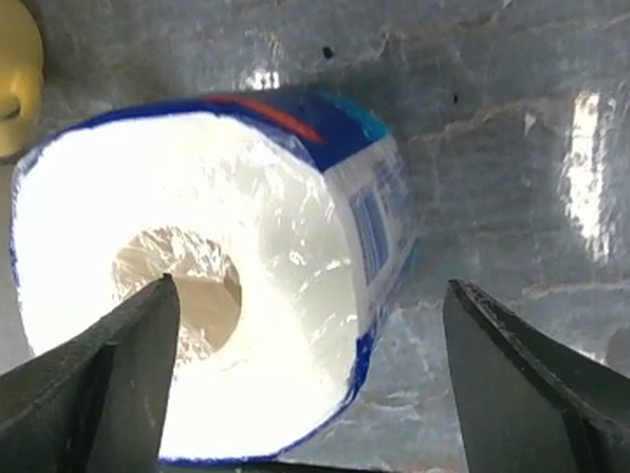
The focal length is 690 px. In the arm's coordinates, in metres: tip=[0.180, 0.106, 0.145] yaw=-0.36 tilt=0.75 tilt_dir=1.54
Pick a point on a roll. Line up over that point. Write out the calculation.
Roll: pixel (270, 197)
Spot straight below the gripper: (339, 265)
Gap right in the picture ≈ -0.017 m
Gap up in the picture ≈ 0.017 m
Picture right, in the arm's axes = (cos(yaw), sin(yaw)) = (cos(-0.36), sin(-0.36)) = (0.936, -0.352)
Picture up, in the arm's axes = (-sin(yaw), cos(yaw)) = (0.352, 0.936)
Move = gap right × picture right + gap up × picture up = -0.017 × (0.936, -0.352) + 0.017 × (0.352, 0.936) = (-0.010, 0.022) m
New position = tip + move = (0.180, 0.106) + (-0.010, 0.022) = (0.170, 0.128) m
Distance to move = √((-0.010)² + 0.022²) = 0.024 m
Lined up before moving (within 0.02 m)? 0.024 ≥ 0.02, so no
